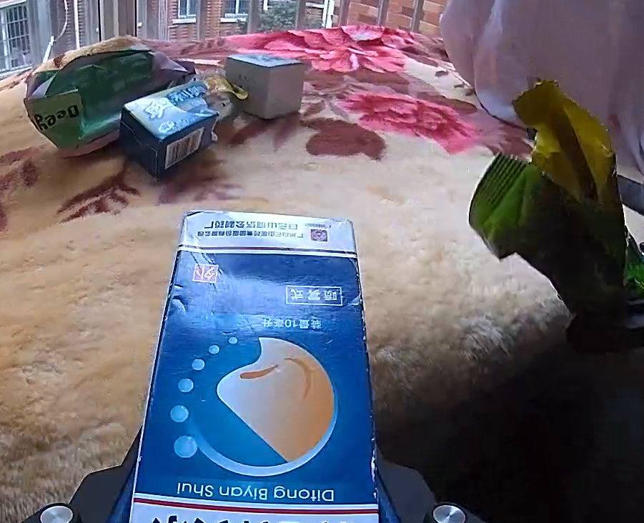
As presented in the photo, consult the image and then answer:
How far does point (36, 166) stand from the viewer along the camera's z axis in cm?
30.9

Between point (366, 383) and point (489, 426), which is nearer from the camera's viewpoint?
point (366, 383)

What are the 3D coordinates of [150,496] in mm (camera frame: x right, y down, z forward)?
(-33, 45, 72)

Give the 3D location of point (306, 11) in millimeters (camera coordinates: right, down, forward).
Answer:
(-14, -559, 869)

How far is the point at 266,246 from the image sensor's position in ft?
0.392

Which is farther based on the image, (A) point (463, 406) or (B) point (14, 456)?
(A) point (463, 406)

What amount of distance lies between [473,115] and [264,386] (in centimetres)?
65.4

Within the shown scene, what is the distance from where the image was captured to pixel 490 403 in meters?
0.226

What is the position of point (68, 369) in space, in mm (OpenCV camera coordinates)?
(-106, 44, 160)

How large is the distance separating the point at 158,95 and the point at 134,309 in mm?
216

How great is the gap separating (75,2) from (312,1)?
1.622 feet

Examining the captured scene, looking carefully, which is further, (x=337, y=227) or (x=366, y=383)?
(x=337, y=227)

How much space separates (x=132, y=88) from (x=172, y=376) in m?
0.371

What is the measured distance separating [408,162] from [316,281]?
13.94 inches

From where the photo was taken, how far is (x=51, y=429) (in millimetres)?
141

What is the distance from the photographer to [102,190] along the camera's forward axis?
1.003 feet

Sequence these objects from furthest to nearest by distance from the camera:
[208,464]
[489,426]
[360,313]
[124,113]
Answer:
[124,113], [489,426], [360,313], [208,464]

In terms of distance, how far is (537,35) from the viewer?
1.991ft

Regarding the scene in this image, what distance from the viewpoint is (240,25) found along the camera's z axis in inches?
32.31

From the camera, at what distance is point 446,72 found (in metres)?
0.799

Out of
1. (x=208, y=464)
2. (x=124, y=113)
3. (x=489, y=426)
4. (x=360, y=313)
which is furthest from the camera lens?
(x=124, y=113)

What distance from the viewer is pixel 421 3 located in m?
0.983

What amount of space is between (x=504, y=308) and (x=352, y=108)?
14.20 inches
